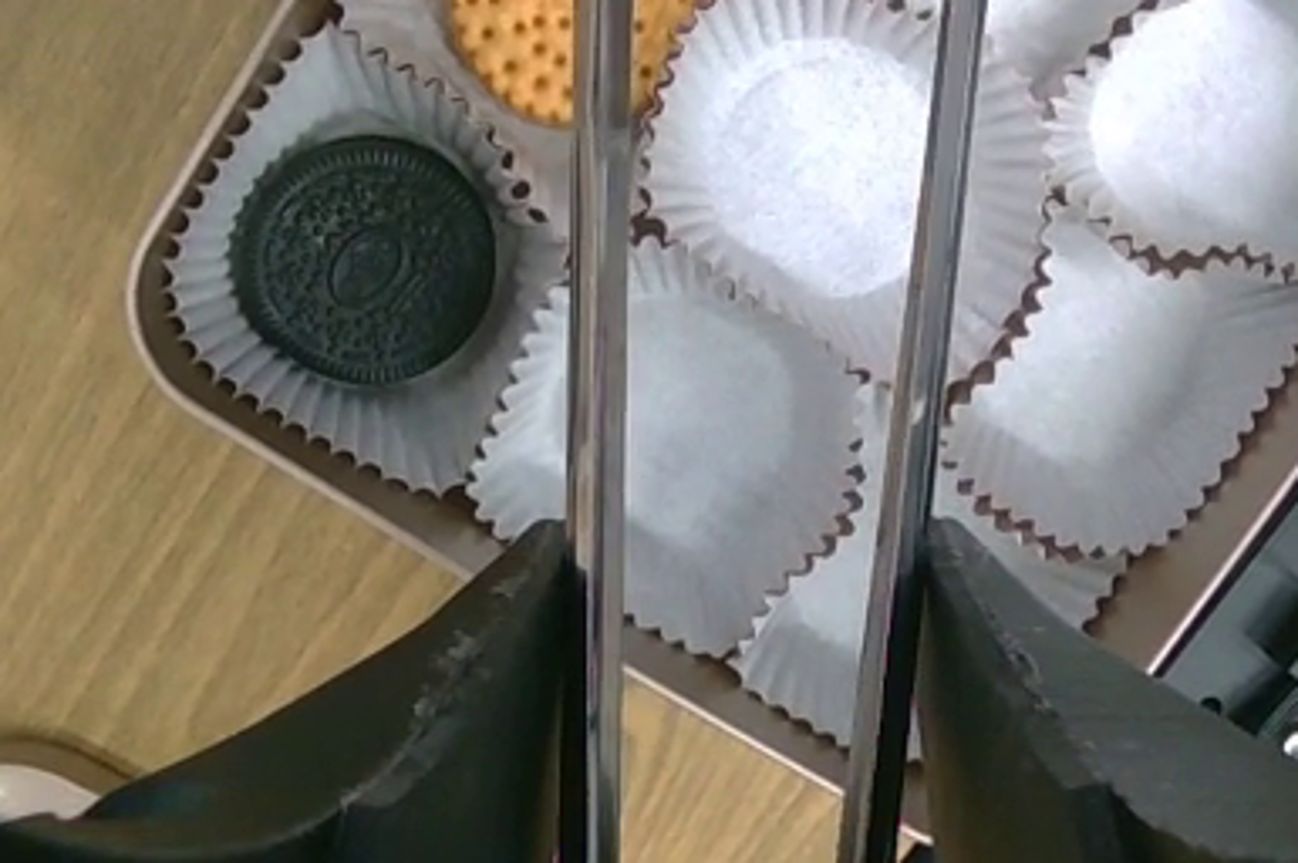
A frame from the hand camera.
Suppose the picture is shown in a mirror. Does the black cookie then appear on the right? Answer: yes
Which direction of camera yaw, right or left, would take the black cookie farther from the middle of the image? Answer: right
